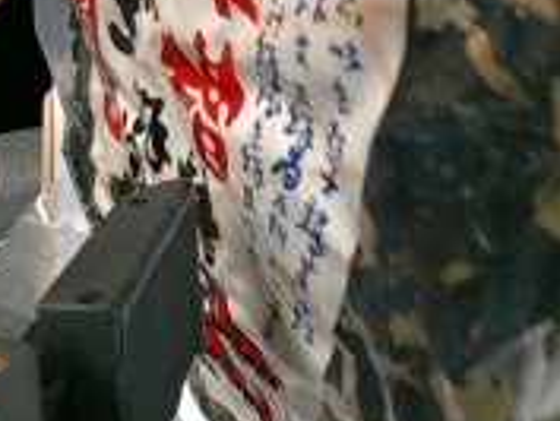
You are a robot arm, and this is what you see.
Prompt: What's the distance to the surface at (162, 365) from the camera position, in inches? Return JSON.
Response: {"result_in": 3.7}

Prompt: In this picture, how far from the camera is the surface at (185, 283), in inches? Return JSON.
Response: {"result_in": 4.3}

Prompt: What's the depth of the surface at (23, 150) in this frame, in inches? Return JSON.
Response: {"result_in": 63.0}

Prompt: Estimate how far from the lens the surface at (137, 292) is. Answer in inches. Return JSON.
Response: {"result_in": 3.3}

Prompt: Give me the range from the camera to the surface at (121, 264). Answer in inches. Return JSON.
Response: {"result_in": 3.4}

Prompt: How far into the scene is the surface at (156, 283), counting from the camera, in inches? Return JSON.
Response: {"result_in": 3.6}

